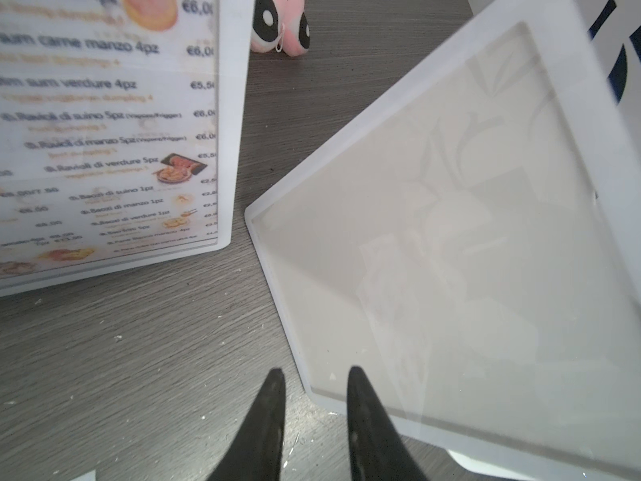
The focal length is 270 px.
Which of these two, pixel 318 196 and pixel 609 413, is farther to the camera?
pixel 318 196

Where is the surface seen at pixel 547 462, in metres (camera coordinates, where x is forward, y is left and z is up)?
(0.118, -0.094, -0.086)

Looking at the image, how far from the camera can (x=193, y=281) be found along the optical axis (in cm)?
21.3

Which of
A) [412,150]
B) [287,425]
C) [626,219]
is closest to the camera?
[626,219]

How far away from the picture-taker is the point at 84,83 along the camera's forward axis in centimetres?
8.3

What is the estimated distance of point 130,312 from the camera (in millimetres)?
192

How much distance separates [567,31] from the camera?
82mm

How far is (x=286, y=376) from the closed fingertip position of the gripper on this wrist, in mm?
150

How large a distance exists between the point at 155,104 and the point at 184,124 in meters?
0.013

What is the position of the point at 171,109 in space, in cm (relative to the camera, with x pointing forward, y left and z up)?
(10.1, 5.8, 4.8)

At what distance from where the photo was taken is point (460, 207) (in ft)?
0.384

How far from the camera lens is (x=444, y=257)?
12.8 centimetres

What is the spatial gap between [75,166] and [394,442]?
14.6cm

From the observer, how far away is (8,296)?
0.548 feet

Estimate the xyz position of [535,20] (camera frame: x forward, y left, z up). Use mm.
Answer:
(86, -69, 66)

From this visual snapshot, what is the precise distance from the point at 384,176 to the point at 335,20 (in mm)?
289

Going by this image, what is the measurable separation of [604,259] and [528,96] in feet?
0.182

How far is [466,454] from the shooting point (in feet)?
0.465

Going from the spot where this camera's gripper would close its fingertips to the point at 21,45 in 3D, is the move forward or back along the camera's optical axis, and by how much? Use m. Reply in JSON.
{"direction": "back", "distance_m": 0.027}

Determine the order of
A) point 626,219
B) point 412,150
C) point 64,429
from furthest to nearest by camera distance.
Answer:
point 64,429 > point 412,150 > point 626,219

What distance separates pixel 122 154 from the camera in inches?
4.35

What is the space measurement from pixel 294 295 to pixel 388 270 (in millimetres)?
87

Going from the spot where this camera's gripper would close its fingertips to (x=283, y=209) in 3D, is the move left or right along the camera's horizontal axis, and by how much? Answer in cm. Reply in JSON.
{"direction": "left", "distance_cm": 2.4}

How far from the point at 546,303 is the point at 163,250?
0.216 m

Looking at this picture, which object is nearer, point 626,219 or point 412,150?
point 626,219

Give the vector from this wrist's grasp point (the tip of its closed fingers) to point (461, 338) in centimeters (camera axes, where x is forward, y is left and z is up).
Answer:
(3.4, -7.0, 0.4)

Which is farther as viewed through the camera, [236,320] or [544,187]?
[236,320]
